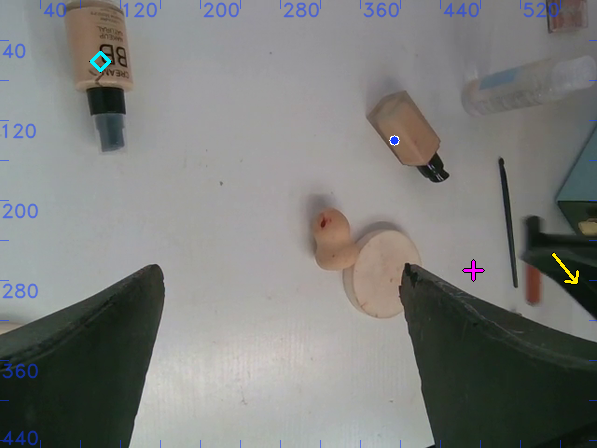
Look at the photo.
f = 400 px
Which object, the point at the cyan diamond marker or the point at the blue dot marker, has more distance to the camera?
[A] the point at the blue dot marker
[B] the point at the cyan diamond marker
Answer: [A] the point at the blue dot marker
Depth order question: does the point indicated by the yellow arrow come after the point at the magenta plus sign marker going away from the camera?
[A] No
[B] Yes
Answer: [A] No
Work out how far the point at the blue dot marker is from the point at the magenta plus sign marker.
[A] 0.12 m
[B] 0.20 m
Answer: [B] 0.20 m
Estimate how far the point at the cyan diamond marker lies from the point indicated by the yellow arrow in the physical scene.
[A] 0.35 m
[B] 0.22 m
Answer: [A] 0.35 m
